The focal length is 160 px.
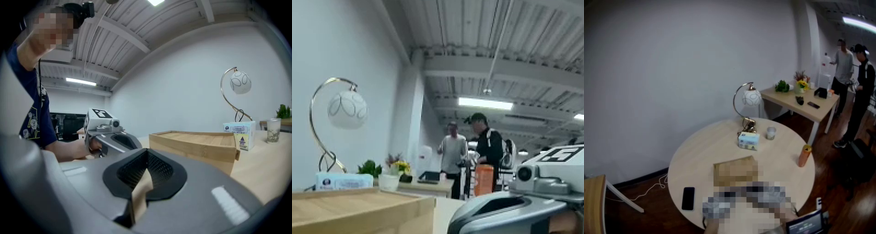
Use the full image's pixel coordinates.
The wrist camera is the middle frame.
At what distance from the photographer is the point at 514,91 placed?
3865mm

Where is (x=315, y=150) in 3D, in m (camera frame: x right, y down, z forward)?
(-0.944, 0.195, 1.131)

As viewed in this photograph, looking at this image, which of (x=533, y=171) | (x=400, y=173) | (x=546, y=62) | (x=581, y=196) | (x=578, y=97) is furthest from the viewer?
(x=578, y=97)

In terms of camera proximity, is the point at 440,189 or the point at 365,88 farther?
the point at 365,88

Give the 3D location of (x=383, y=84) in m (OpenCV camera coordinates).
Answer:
(-0.719, -0.445, 2.264)

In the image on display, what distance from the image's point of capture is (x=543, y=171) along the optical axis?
157 millimetres

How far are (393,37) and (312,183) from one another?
208.1 cm

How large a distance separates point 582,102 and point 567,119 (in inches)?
25.66

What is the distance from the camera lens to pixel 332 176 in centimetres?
32.7

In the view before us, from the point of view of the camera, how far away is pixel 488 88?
3870mm

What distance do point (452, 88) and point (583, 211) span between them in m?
4.35

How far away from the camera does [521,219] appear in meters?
0.09

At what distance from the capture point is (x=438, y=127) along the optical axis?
516.3cm

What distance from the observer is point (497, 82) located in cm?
368.3

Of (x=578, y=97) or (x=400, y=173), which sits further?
(x=578, y=97)

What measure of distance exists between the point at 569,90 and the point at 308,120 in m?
3.82

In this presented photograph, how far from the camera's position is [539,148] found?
429.6 centimetres
